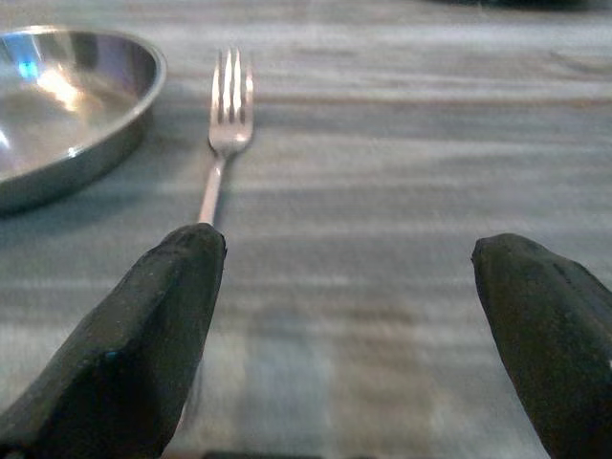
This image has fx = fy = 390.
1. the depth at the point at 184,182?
It's roughly 16 centimeters from the lens.
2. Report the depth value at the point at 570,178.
17 centimeters from the camera.
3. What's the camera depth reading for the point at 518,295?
Roughly 8 centimeters.
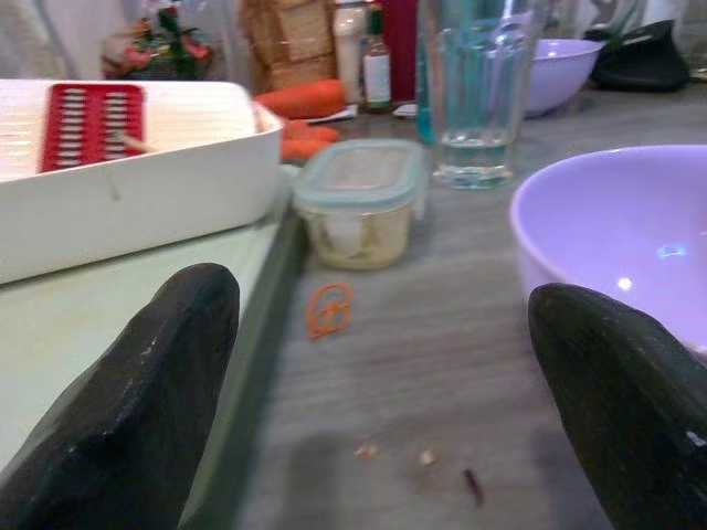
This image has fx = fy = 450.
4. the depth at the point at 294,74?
It's roughly 53 centimeters from the lens.
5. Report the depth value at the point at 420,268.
22 centimeters from the camera.
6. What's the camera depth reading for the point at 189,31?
Roughly 48 centimeters.
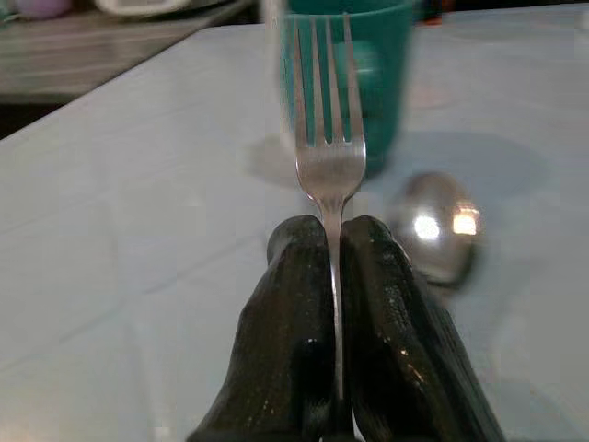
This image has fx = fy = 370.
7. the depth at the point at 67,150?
It's roughly 29 centimeters from the lens.
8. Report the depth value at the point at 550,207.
20 centimeters from the camera.
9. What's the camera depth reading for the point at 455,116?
Roughly 29 centimeters.
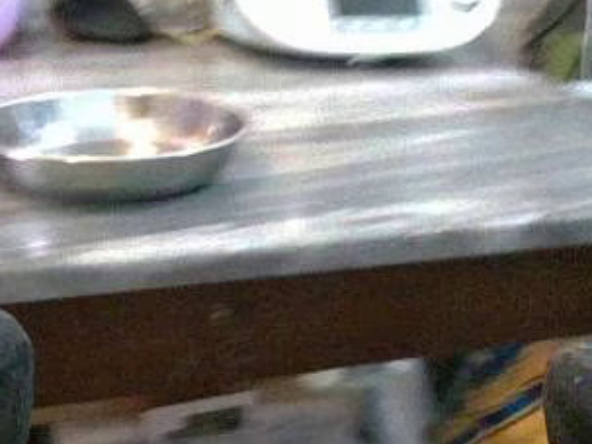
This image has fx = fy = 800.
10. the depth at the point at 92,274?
It's roughly 34 centimeters from the lens.
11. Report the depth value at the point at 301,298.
39 centimeters from the camera.
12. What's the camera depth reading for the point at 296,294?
Roughly 39 centimeters.
